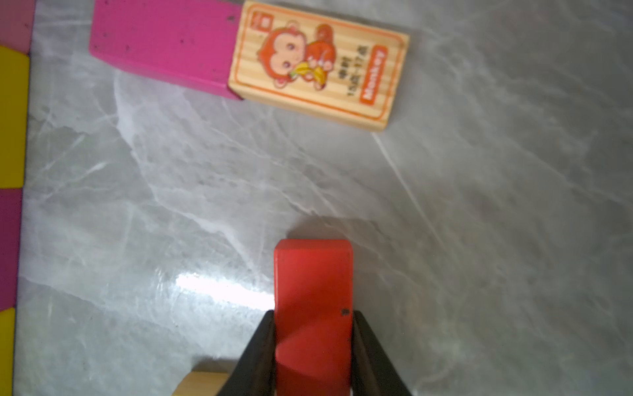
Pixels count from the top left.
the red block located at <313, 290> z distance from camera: 3.3 in
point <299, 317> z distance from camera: 3.3 in
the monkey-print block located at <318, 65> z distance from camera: 3.1 in
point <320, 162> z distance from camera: 3.7 in
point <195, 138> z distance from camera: 4.0 in
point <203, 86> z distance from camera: 3.5 in
